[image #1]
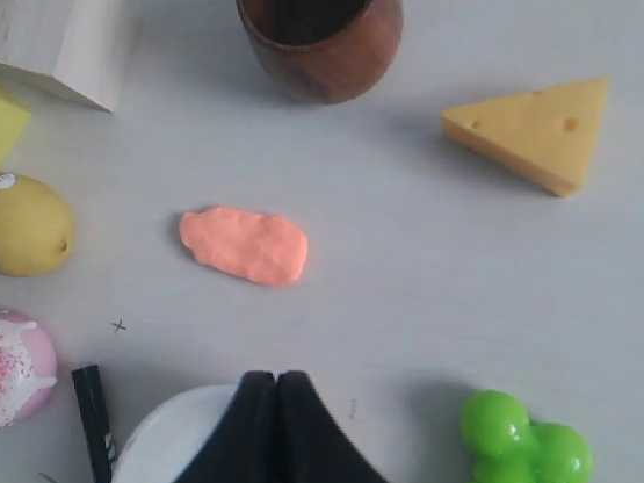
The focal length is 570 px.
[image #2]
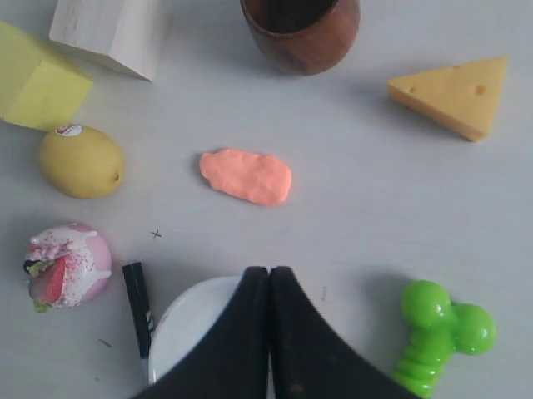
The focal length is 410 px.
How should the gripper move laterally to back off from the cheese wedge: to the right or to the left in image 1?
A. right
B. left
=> B
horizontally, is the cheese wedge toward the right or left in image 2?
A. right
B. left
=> A
